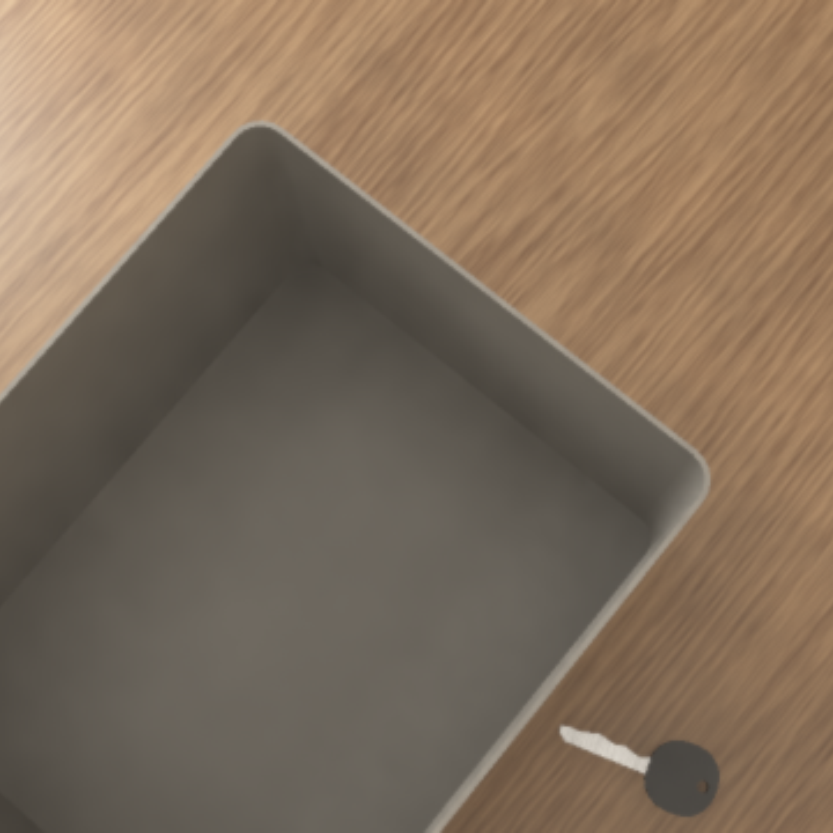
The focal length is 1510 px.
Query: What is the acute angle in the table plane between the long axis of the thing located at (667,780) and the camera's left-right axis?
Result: 22 deg
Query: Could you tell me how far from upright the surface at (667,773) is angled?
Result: 90 deg
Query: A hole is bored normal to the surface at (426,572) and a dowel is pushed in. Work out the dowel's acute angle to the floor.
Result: 90 deg
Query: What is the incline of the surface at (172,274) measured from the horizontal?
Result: 90 deg
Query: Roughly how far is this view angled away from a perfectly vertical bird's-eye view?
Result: 12 deg
